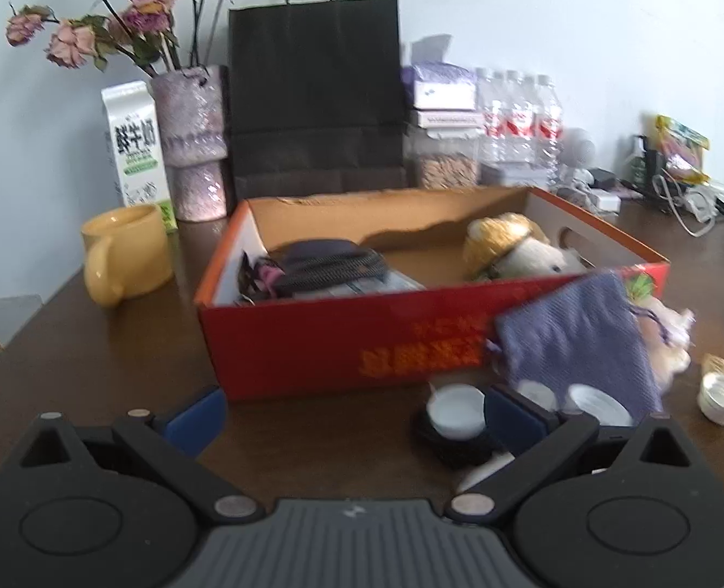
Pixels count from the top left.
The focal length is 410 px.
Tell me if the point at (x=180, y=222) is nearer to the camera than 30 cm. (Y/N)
N
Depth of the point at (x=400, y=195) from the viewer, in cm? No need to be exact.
43 cm
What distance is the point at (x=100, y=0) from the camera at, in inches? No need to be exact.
19 in
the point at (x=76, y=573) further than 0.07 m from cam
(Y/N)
N
